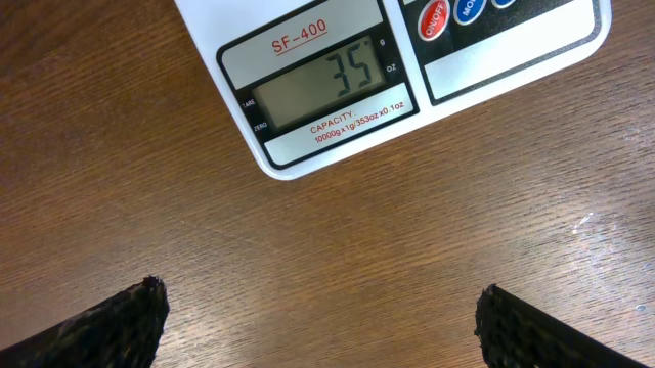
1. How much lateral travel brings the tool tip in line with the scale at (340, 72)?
6 mm to the right
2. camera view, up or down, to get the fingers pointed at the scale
Up
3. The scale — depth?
135 mm
